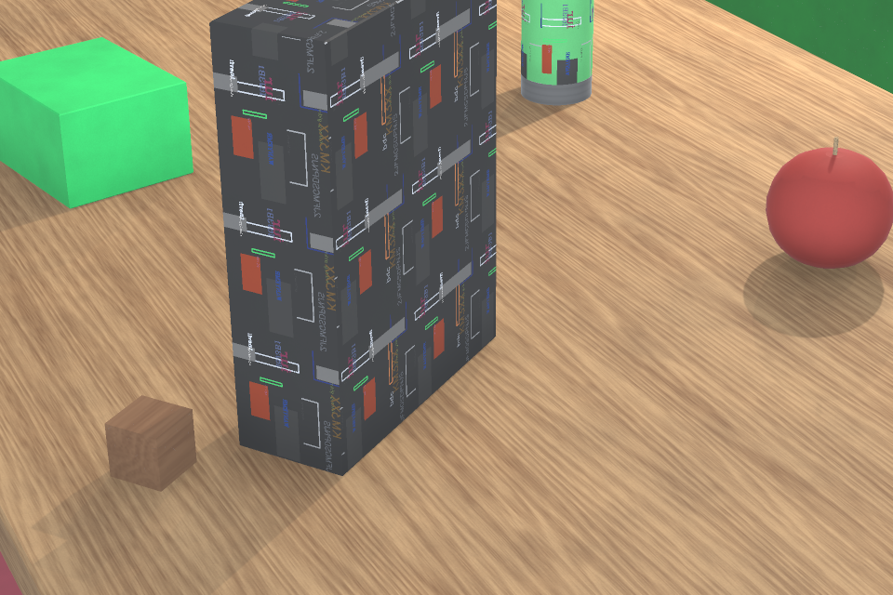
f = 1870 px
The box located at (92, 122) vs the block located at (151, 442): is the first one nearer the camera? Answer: no
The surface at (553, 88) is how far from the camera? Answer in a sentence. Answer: Seen from the camera, the surface at (553, 88) lies at a depth of 128.8 cm.
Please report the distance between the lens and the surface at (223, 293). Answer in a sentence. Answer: The z-distance from the camera to the surface at (223, 293) is 104.7 cm.
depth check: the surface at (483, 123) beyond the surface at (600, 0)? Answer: no
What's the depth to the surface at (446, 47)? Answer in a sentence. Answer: The camera's distance to the surface at (446, 47) comes out to 87.6 cm.
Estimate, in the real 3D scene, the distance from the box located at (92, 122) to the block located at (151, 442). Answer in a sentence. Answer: The Euclidean distance from the box located at (92, 122) to the block located at (151, 442) measures 33.7 cm.
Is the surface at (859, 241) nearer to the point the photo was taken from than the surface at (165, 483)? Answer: no
